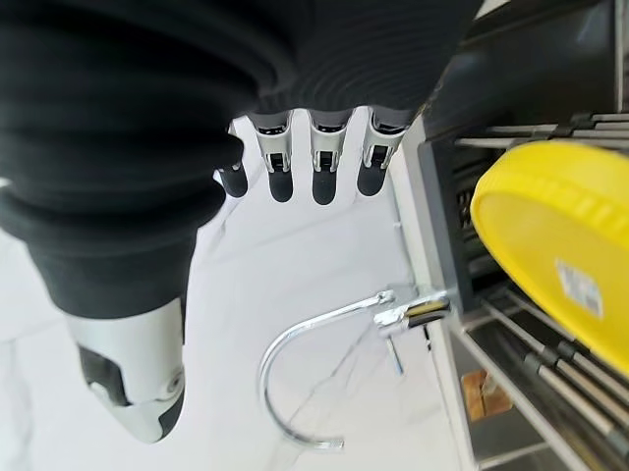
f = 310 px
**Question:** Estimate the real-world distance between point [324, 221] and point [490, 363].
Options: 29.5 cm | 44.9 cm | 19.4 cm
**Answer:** 29.5 cm

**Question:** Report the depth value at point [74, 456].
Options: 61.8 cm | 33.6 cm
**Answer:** 61.8 cm

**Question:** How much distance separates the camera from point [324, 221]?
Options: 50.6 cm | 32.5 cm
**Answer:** 50.6 cm

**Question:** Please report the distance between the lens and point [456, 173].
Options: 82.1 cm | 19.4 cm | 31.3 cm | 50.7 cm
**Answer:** 31.3 cm

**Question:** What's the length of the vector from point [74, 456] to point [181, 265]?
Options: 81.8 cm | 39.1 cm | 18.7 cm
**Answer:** 81.8 cm

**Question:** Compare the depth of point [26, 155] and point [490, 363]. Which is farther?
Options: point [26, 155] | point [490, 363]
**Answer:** point [490, 363]

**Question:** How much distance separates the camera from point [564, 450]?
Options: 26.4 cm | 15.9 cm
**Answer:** 26.4 cm

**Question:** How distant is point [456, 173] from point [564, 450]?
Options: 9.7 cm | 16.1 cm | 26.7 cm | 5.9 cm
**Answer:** 26.7 cm

